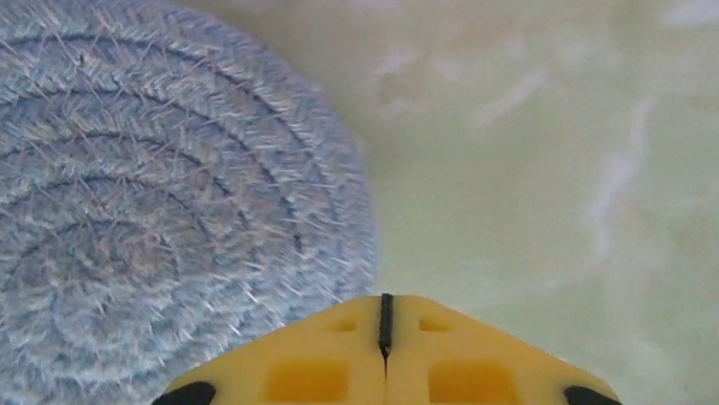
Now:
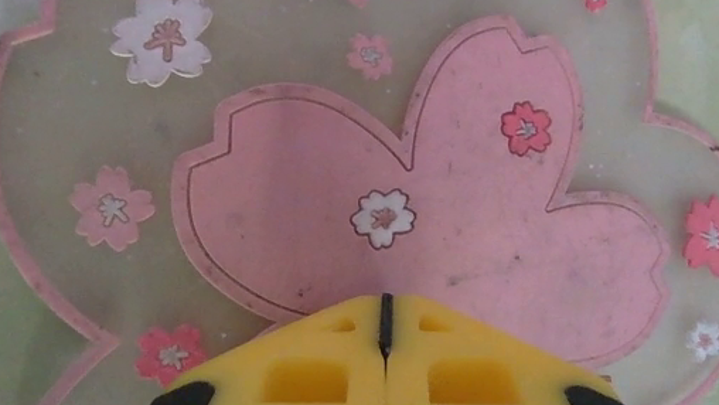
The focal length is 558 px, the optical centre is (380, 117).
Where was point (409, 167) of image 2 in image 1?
out of view
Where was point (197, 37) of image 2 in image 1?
out of view
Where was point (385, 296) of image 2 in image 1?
on the gripper
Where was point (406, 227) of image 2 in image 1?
out of view
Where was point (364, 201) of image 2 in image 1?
out of view
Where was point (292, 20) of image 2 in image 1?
out of view
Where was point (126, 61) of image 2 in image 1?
out of view
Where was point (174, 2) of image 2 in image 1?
out of view
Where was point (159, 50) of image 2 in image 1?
out of view
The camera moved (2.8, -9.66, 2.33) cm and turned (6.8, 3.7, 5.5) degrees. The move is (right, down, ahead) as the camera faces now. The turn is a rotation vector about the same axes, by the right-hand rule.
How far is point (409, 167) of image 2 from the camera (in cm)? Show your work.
In image 1: out of view, so can't triangulate
Depth by eye ≈ 9.9 cm
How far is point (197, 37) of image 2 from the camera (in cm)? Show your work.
In image 1: out of view, so can't triangulate
Depth by eye ≈ 8.5 cm
